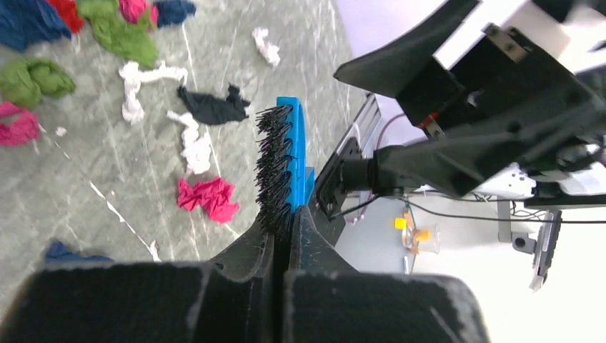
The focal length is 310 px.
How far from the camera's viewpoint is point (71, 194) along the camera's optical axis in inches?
9.42

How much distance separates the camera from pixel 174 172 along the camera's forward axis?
12.35 inches

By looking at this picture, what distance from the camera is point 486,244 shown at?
91.7cm

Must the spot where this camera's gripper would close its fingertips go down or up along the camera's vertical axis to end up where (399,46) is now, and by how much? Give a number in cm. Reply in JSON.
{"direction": "up", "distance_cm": 11.7}

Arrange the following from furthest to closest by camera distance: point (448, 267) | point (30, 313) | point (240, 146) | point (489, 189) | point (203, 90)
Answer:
point (448, 267) → point (489, 189) → point (240, 146) → point (203, 90) → point (30, 313)

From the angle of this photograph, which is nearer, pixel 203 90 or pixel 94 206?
pixel 94 206

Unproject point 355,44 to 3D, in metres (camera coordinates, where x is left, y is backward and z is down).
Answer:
(-0.125, -0.722, -0.302)

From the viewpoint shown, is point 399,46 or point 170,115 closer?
point 399,46

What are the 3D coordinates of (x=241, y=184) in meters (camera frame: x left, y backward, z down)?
(0.076, -0.392, 0.014)

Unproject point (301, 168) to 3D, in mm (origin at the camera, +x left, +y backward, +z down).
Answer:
(0, -142, -2)

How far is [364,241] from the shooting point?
69.6cm

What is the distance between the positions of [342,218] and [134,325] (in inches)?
22.93

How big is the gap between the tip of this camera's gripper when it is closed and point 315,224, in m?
0.380

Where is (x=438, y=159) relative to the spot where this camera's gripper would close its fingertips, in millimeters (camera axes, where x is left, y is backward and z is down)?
(-96, -55, -27)

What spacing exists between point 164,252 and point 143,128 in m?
0.122

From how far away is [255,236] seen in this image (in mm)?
100

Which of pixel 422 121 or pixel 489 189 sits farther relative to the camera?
pixel 489 189

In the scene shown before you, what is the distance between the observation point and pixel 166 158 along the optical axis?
0.308 metres

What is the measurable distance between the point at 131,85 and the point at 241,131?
145 mm

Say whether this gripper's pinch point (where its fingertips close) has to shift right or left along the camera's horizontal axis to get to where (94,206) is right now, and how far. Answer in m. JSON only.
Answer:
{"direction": "left", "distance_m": 0.165}

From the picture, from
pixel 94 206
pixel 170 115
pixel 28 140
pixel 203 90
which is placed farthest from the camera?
pixel 203 90

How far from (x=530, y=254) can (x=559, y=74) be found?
79.1 centimetres

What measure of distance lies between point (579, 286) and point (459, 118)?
0.942 metres

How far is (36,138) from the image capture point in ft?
0.733

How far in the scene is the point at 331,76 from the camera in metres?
0.610

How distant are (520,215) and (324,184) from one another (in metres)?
0.567

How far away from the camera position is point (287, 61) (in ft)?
1.606
